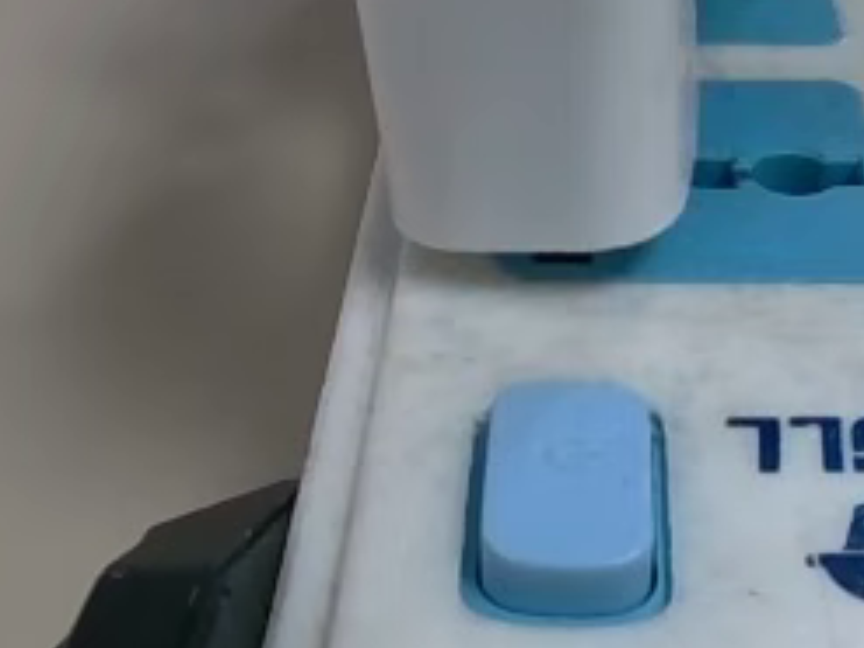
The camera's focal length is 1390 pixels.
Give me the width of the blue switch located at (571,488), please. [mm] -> About 12 millimetres.
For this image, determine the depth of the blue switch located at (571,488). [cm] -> It's 8.5 centimetres away.
